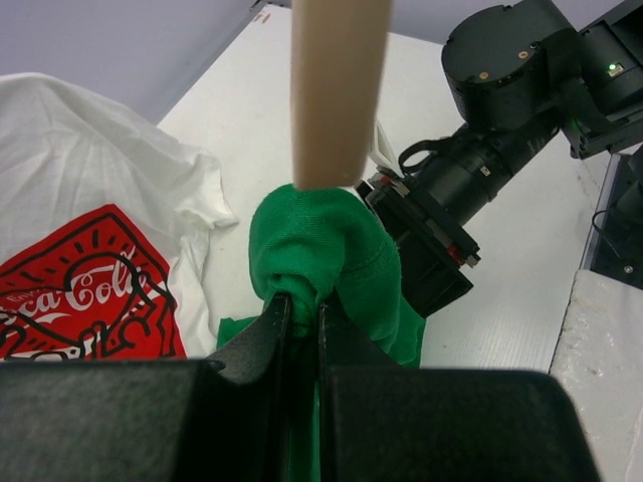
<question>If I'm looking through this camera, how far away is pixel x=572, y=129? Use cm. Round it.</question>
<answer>About 27 cm</answer>
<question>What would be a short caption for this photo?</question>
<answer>Robot gripper handling fabric on a white table</answer>
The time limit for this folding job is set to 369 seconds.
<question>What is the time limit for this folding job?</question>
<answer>The time limit is 369 seconds.</answer>
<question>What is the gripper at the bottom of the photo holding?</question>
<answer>The gripper is pinching a piece of green cloth.</answer>
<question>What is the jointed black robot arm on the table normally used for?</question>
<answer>It is normally used for picking up, moving and handling objects.</answer>
